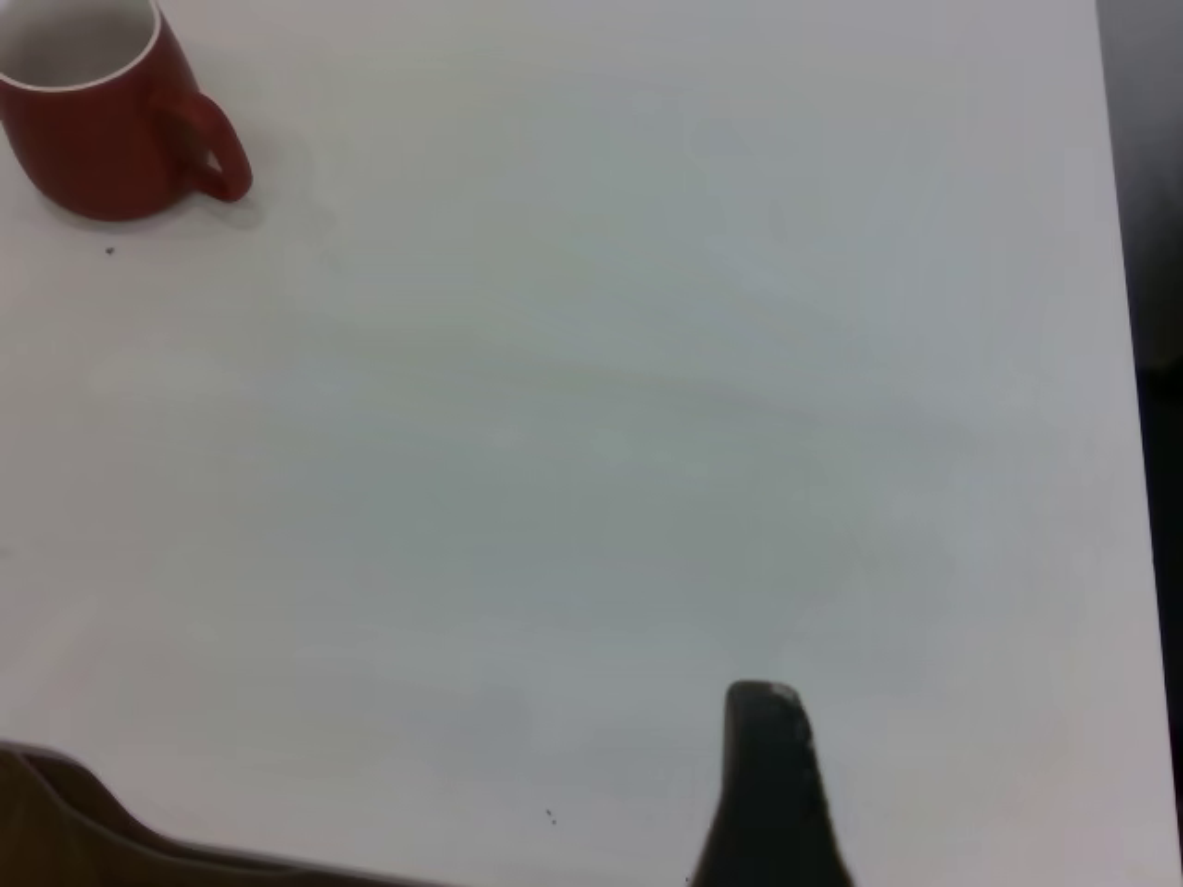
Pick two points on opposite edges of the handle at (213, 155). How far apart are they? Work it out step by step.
Physical size ≈ 5.8 cm
Opposite edges: (183, 94), (235, 200)
Apparent size = √((235 − 183)² + (200 − 94)²) = 118 px
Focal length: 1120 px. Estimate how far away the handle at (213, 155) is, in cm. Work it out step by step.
Depth = focal length × physical size ÷ apparent size = 1120 × 5.8 ÷ 118 = 55.1 cm
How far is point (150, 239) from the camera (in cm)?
58.1
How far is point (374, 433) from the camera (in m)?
0.533
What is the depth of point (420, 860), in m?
0.444
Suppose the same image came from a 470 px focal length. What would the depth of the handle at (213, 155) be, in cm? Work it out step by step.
Depth = focal length × physical size ÷ apparent size = 470 × 5.8 ÷ 118 = 23.1 cm
